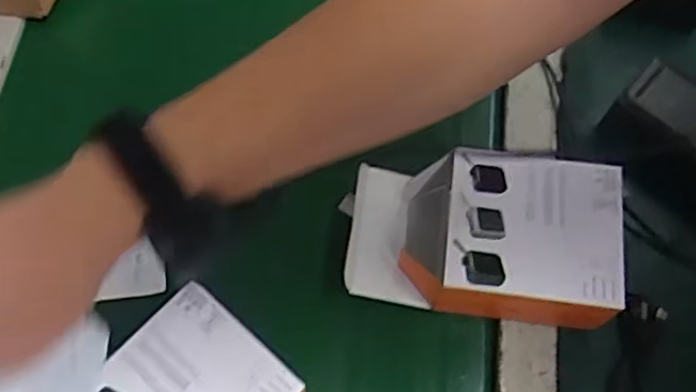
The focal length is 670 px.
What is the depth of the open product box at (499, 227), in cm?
46.8
